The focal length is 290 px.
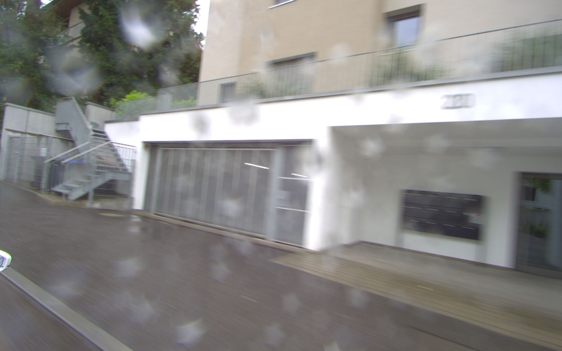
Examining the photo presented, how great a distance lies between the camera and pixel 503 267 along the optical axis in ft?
20.9

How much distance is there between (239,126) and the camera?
7445 millimetres

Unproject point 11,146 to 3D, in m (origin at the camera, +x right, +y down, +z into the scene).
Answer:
(-10.15, -1.34, 10.85)

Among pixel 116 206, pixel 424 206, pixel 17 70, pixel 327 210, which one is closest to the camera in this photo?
pixel 327 210

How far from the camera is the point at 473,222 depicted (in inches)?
259

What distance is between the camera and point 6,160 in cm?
1075

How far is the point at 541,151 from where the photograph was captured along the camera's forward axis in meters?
5.67

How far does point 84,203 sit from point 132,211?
4.77 ft

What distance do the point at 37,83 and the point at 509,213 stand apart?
18.8 metres

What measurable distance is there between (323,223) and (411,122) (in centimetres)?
257

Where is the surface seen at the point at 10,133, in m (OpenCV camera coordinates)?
(-10.20, -1.81, 10.83)

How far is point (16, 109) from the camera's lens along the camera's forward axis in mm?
10980

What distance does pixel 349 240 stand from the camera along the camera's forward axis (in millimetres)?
7255

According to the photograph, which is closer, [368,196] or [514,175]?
[514,175]

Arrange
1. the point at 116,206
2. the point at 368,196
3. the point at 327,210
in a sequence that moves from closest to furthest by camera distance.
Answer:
1. the point at 327,210
2. the point at 368,196
3. the point at 116,206

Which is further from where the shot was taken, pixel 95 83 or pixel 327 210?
pixel 95 83

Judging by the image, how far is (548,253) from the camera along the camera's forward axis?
865 centimetres

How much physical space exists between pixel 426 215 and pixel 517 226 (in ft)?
6.10

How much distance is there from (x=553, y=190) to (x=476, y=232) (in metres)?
4.43

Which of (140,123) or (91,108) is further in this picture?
(91,108)

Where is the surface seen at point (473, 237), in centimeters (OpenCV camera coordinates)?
(435, 119, 657)

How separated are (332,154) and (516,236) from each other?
4.55 meters

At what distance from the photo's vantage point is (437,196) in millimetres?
7013
